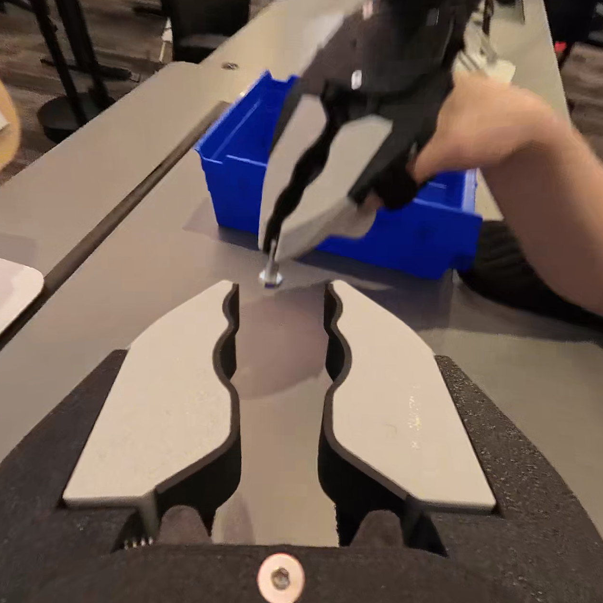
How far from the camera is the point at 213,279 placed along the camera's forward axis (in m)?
0.41

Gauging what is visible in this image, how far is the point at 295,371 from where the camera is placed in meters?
0.35

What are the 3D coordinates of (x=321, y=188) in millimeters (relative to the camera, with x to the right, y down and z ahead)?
(10, -60, 208)

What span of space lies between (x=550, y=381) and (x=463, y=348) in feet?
0.26

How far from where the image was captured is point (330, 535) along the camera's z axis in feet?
0.88

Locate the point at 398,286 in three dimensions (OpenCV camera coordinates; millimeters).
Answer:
(104, -15, 424)

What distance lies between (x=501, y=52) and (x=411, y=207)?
910mm

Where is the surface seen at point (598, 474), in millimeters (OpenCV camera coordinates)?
(234, 137, 313)

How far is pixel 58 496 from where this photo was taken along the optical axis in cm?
6.0

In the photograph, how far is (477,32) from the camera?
0.89 meters

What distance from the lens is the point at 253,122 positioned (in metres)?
0.50

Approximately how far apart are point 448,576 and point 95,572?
0.05 metres

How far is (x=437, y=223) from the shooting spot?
0.37m

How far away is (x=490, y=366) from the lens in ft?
1.21

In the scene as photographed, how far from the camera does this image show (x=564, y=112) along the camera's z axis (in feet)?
2.65
